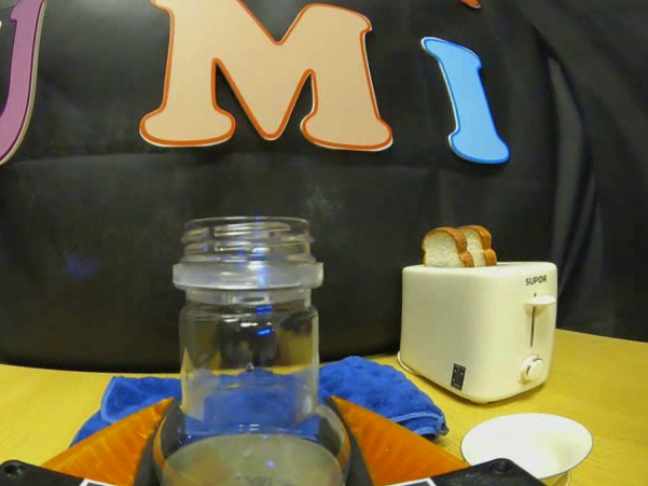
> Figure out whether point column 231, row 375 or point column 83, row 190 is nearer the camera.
point column 231, row 375
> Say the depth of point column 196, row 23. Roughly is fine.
0.38 meters
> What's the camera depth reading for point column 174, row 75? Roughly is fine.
0.38 meters
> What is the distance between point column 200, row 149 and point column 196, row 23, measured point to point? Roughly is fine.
0.24 meters
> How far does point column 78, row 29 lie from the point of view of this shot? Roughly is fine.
0.33 meters
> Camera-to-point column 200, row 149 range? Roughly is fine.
0.40 meters
